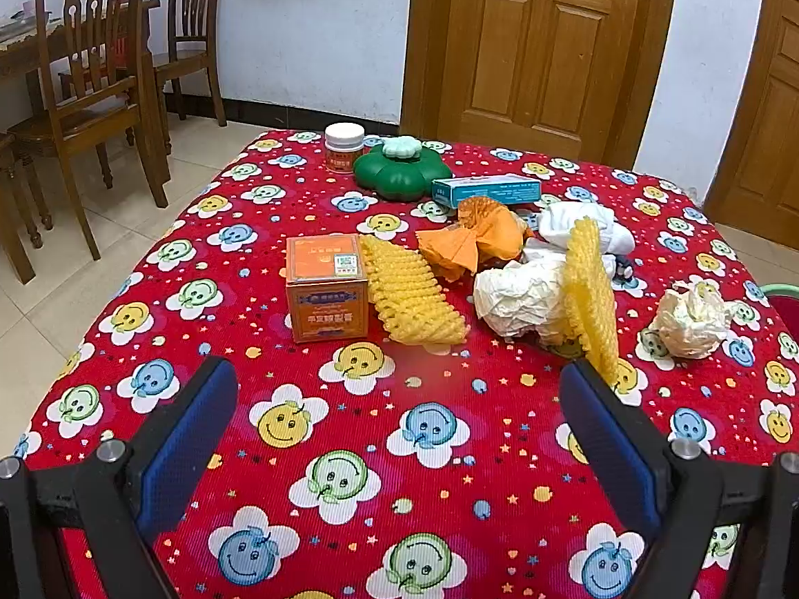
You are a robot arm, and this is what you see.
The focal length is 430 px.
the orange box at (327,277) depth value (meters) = 0.221
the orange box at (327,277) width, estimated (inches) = 1.7
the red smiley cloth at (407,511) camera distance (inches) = 6.4
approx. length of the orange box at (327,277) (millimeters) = 61
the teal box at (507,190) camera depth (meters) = 0.361
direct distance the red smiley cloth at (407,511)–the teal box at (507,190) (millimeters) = 274
